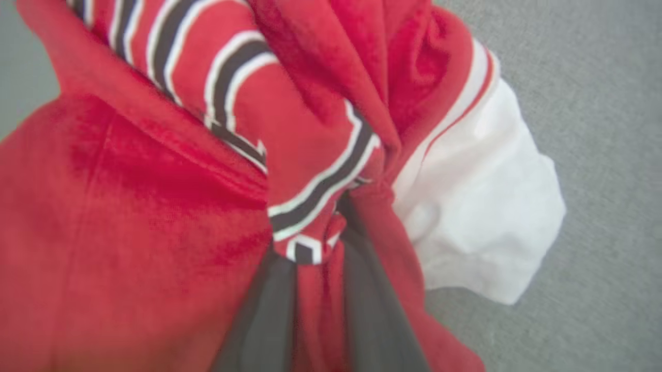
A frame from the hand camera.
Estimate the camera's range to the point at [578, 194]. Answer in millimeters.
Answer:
108 mm
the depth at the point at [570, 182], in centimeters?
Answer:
10.8 cm
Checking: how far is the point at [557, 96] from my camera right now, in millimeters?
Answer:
112 mm
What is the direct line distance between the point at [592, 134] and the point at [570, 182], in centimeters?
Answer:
2.7 cm
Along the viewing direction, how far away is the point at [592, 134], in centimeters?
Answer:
11.1 cm
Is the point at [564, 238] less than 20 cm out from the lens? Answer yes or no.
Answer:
yes
